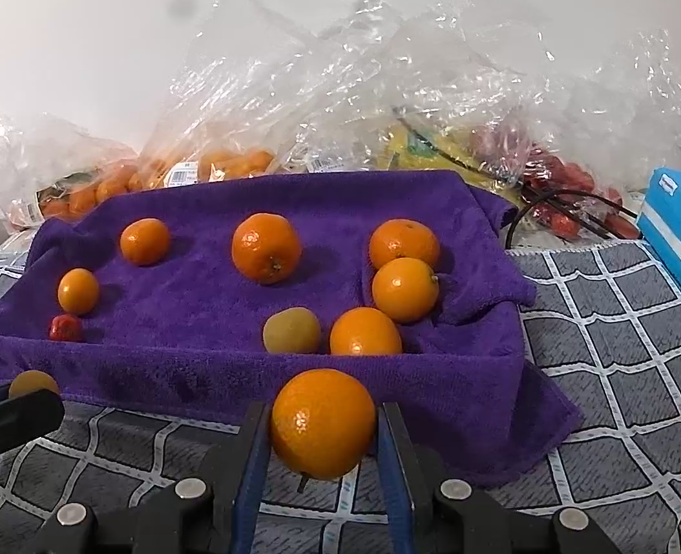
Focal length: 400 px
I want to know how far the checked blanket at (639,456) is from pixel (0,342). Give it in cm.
34.2 cm
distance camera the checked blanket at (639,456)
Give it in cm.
12.2 cm
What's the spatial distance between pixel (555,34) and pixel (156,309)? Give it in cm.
47.3 cm
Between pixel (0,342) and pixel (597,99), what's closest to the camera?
Pixel (0,342)
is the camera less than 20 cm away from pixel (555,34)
Nope
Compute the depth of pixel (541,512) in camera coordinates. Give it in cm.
11.1 cm
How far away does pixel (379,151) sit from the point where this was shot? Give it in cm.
33.0 cm
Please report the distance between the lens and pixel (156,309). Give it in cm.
24.0 cm
